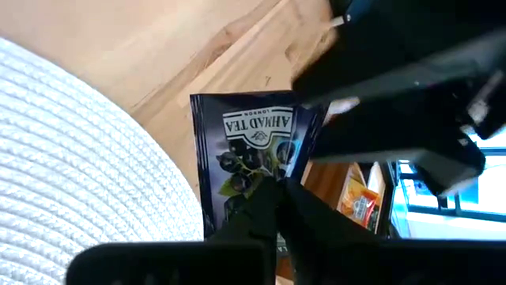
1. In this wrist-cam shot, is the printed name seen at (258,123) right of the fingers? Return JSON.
{"value": false}
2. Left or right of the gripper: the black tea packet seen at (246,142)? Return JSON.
{"value": "left"}
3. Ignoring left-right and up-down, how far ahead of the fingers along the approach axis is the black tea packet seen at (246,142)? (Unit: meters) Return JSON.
{"value_m": 0.007}
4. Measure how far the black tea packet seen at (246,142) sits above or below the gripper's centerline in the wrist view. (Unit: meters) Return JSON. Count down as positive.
{"down_m": -0.017}
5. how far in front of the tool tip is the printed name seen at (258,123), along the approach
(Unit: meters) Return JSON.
{"value_m": 0.008}
